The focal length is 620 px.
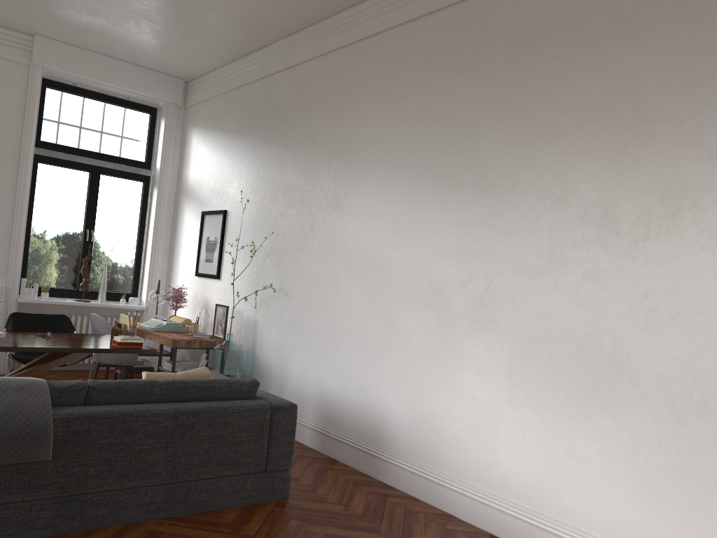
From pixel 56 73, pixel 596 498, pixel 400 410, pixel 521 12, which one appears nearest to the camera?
pixel 596 498

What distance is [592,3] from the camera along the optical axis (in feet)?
12.3

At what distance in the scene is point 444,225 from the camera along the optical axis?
4.54 metres

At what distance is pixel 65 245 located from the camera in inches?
313

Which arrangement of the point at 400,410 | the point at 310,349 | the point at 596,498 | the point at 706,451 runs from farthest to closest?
1. the point at 310,349
2. the point at 400,410
3. the point at 596,498
4. the point at 706,451

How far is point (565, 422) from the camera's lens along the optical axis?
365cm

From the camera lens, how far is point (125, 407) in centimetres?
355

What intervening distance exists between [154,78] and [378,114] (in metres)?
4.21

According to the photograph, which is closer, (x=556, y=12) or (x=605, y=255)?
(x=605, y=255)

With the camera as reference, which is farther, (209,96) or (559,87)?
(209,96)

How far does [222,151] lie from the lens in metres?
7.51

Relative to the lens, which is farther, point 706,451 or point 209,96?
point 209,96

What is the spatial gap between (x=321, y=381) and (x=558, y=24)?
3397mm

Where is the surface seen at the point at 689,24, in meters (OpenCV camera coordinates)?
(1.75, -1.37, 3.28)

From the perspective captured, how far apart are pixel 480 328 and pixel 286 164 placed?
304cm

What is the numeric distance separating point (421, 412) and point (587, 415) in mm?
1330

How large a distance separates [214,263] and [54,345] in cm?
264

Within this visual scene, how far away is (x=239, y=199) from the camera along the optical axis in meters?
7.06

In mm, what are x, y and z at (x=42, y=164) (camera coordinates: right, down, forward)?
(-3932, -1471, 7722)

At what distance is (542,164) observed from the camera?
3.92m

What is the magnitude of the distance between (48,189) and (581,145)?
6621 millimetres

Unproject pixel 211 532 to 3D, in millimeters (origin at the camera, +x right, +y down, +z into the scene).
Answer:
(-836, 1418, 3521)

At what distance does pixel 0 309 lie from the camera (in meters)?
7.20
